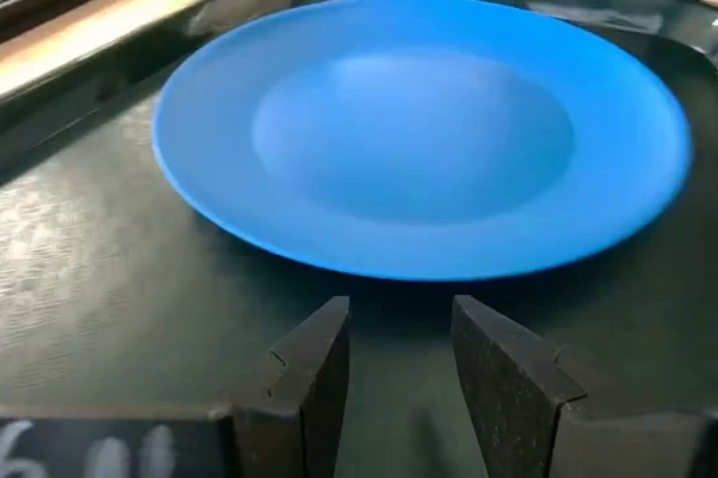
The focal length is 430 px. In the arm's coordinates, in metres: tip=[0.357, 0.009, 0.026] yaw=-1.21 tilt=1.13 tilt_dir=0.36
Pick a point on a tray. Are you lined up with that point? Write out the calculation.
Tray: at (112, 306)
Going straight down, the gripper lands at: (401, 383)
Offset right in the image ≈ -0.103 m
Offset up in the image ≈ 0.029 m
Image right, in the arm's axes = (cos(yaw), sin(yaw)) = (cos(-1.21), sin(-1.21)) = (0.353, -0.936)
Image up, in the arm's axes = (-sin(yaw), cos(yaw)) = (0.936, 0.353)
Move = offset right · image right + offset up · image up = -0.103 · (0.353, -0.936) + 0.029 · (0.936, 0.353) = (-0.009, 0.107) m
Target = tip + move = (0.357, 0.009) + (-0.009, 0.107) = (0.348, 0.116) m
Distance to move = √((-0.009)² + 0.107²) = 0.107 m
Lined up (within 0.02 m)? 0.107 ≥ 0.02, so no
